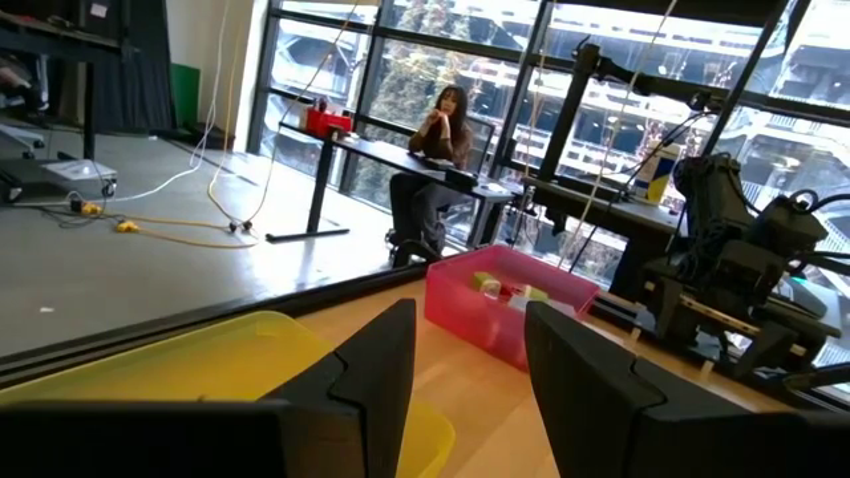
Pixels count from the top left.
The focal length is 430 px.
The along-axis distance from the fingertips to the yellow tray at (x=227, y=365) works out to 18 centimeters.
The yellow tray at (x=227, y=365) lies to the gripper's left.
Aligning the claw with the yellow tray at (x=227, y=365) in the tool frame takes 17 centimeters left and 15 centimeters down.
